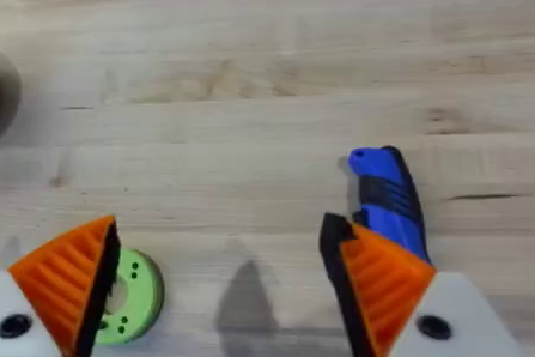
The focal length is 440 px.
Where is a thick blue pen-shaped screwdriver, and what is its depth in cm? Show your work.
Position in the image: (388, 197)
Opposite edges: (357, 210), (417, 201)
Apparent size = sqrt((417 - 357)^2 + (210 - 201)^2) = 61 px
Physical size: about 4.7 cm
Depth = focal length * physical size / apparent size = 440 * 4.7 / 61 = 33.9 cm
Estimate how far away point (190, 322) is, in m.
0.397
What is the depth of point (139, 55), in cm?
47.5
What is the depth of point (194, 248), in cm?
41.2
